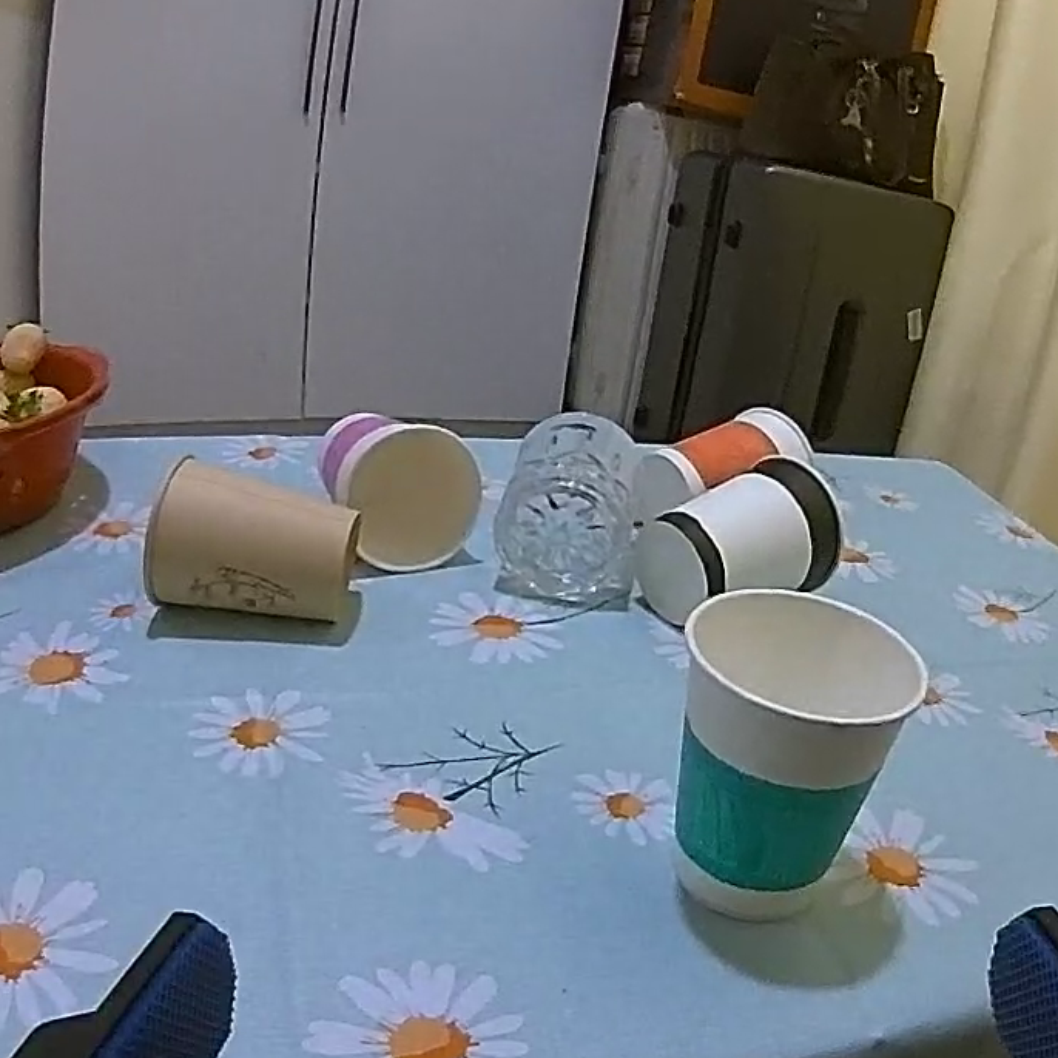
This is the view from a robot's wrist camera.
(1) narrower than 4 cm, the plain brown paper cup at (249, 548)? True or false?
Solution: False.
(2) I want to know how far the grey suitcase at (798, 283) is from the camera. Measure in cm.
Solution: Around 129.2 cm.
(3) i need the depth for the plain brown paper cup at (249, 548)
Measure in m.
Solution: Around 0.385 m.
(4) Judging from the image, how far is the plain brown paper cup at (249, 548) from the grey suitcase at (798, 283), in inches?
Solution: Around 43.9 in.
